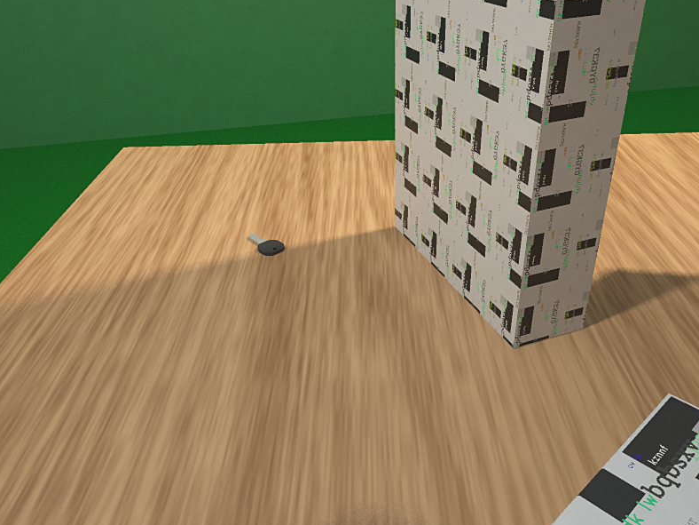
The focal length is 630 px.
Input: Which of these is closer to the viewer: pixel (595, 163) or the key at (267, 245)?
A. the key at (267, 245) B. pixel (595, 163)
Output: B
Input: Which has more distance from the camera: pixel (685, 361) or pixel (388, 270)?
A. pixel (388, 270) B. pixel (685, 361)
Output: A
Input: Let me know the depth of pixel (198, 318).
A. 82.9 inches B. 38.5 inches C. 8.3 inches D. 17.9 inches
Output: D
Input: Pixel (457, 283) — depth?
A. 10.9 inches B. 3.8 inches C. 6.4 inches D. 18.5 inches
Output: D
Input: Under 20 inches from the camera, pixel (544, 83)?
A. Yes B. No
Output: A
